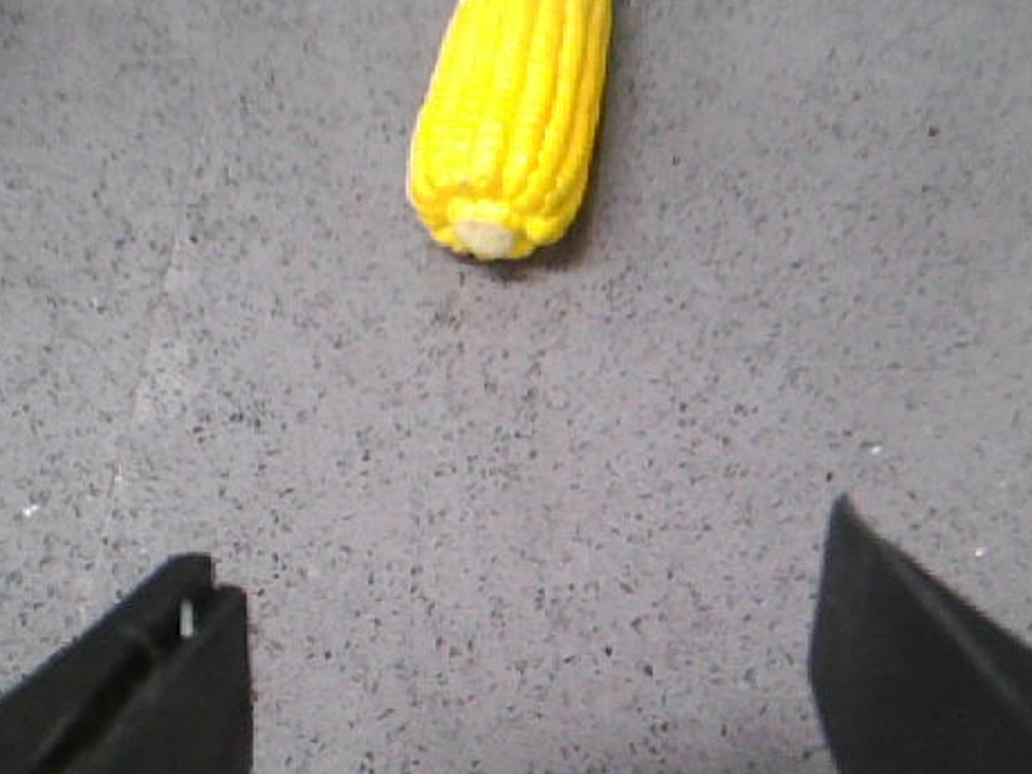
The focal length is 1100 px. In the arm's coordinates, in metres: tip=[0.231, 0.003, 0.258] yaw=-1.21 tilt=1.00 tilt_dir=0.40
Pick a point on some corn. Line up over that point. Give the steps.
Corn: pixel (501, 144)
Going straight down, the gripper lands: below the image
Gap right in the image: about -0.010 m
Gap up in the image: about 0.172 m
Image right, in the arm's axes = (cos(yaw), sin(yaw)) = (cos(-1.21), sin(-1.21)) = (0.353, -0.936)
Image up, in the arm's axes = (-sin(yaw), cos(yaw)) = (0.936, 0.353)
Move = gap right * image right + gap up * image up = -0.010 * (0.353, -0.936) + 0.172 * (0.936, 0.353) = (0.157, 0.070) m
Target = tip + move = (0.231, 0.003) + (0.157, 0.070) = (0.388, 0.073) m
Distance to move = sqrt(0.157^2 + 0.070^2) = 0.172 m
Lined up before the move (within 0.02 m)? 0.172 >= 0.02, so no
